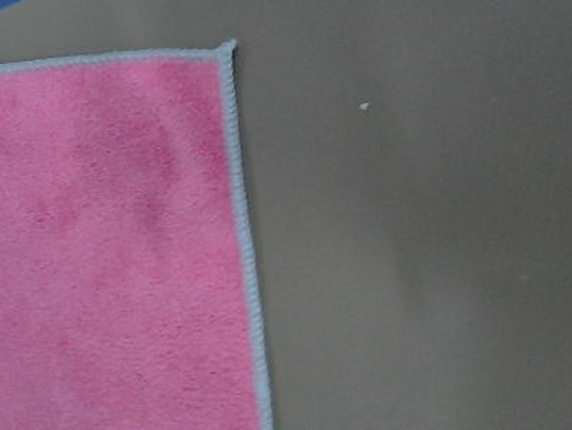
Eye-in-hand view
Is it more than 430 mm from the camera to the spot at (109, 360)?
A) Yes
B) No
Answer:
B
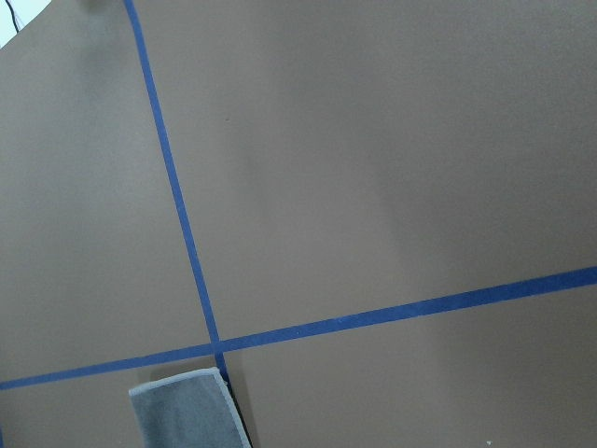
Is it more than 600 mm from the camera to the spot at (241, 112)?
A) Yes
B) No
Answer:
B
